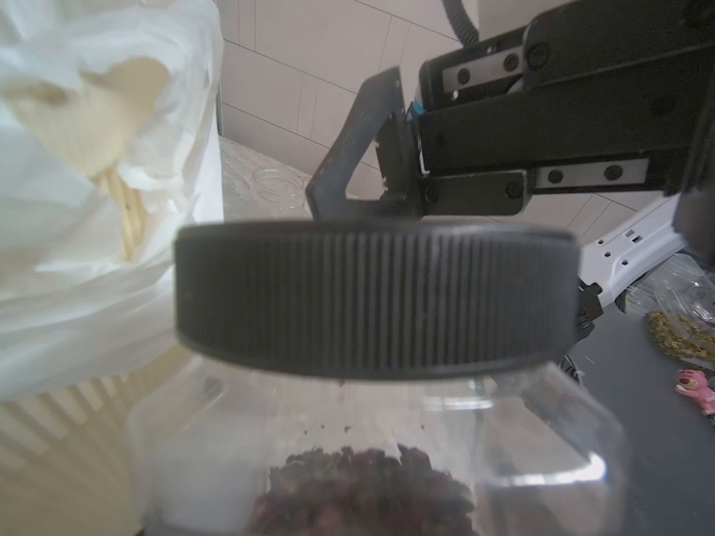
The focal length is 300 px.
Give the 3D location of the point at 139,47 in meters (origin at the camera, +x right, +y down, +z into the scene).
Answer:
(-0.050, -0.048, 0.073)

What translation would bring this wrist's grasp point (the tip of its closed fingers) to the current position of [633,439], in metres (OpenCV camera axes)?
(0.381, 0.169, 0.300)

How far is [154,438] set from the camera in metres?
0.07

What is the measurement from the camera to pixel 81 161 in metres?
0.07

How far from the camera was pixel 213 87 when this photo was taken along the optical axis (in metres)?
0.11

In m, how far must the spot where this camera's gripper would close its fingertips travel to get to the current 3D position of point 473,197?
0.12

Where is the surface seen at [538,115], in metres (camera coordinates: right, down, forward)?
(0.076, -0.060, 0.126)

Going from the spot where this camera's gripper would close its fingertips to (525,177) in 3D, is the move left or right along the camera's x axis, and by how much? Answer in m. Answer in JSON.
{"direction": "right", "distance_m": 0.074}

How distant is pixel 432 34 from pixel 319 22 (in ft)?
0.72

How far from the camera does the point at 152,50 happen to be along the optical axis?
76mm

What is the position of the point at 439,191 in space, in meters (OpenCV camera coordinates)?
(0.045, -0.039, 0.165)

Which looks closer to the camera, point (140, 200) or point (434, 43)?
point (140, 200)

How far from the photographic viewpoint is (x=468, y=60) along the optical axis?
0.473 ft

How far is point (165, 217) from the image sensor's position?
0.311 feet

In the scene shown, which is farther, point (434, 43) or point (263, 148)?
point (263, 148)

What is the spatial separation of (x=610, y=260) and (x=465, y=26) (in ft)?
1.08

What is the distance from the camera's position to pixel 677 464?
382mm

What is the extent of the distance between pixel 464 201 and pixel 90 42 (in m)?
0.14

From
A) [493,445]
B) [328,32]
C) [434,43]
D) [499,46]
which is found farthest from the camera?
[328,32]

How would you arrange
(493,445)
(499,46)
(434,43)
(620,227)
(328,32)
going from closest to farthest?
(493,445) → (499,46) → (620,227) → (434,43) → (328,32)

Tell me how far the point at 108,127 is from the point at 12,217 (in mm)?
26

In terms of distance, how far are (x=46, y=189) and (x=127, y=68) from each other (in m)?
0.03

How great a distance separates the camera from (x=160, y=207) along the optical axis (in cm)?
9.3

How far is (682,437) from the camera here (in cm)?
41.6

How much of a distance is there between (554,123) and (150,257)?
15.6 cm

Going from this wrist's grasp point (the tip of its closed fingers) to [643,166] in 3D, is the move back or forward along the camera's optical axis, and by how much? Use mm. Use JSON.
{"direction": "forward", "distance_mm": 20}

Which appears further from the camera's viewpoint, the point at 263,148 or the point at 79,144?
the point at 263,148
